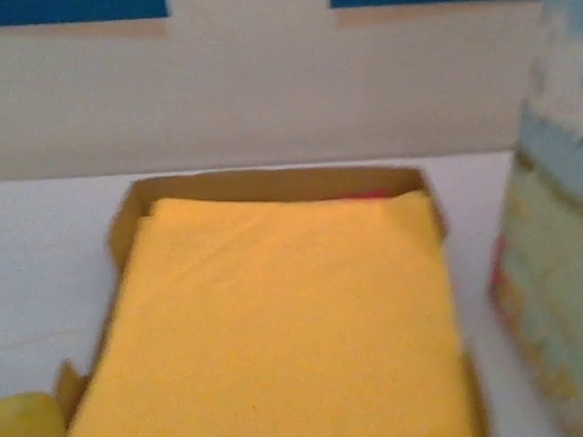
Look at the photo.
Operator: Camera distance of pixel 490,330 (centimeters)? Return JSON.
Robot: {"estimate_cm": 35}
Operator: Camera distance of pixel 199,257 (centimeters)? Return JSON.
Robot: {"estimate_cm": 38}
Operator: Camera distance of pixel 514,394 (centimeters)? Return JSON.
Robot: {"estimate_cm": 32}
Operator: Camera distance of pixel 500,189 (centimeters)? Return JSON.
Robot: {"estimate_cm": 45}
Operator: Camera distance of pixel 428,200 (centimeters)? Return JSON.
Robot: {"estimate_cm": 37}
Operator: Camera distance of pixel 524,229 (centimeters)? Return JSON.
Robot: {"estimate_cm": 30}
